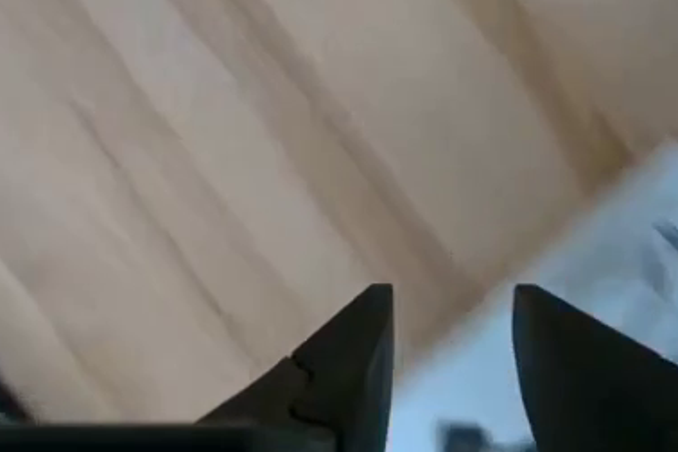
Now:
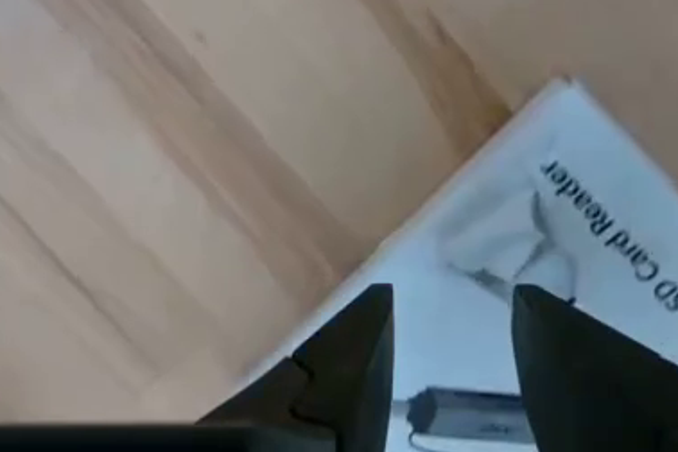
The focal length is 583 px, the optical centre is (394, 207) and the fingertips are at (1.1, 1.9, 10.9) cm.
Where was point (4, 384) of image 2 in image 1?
[139, 389]
